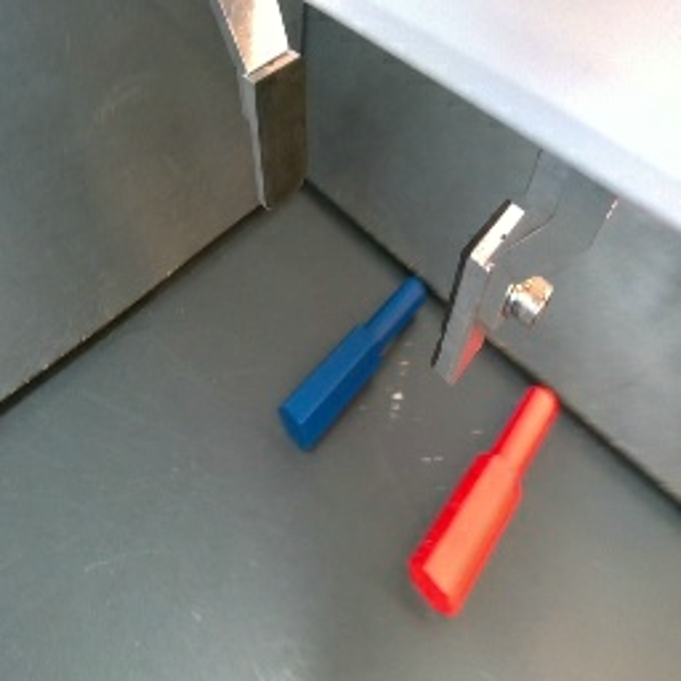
The z-distance from the camera to pixel 381,570 is 19 centimetres.
In this image, the depth of pixel 219,288 is roughly 26 centimetres.
Pixel 200,658 is at a depth of 17 centimetres.
